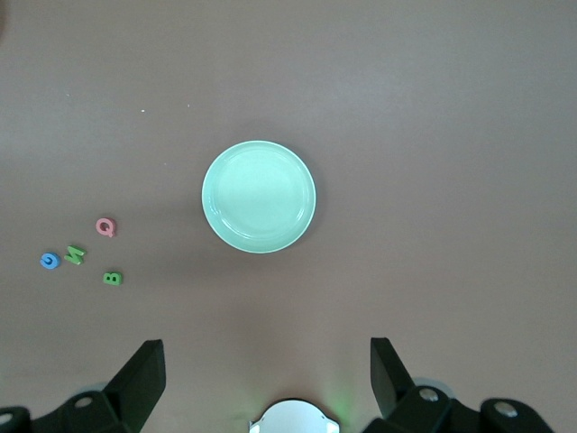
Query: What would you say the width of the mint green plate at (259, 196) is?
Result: 7.8 inches.
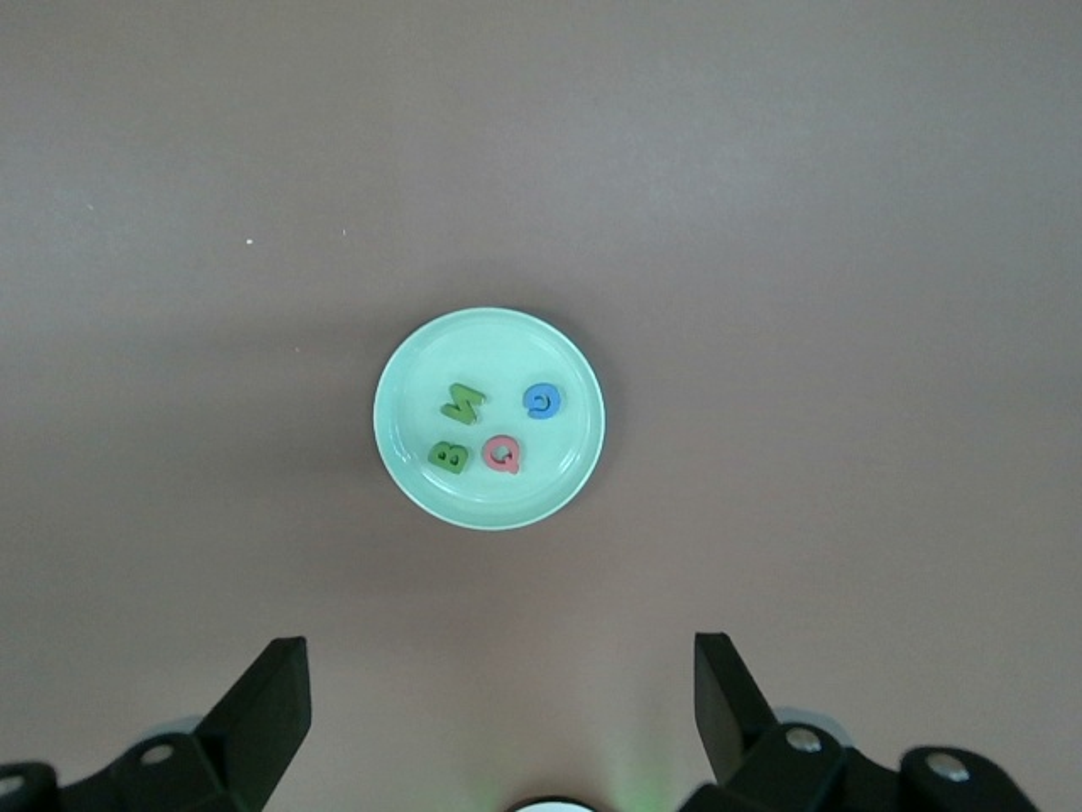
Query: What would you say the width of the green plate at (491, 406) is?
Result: 7.8 inches.
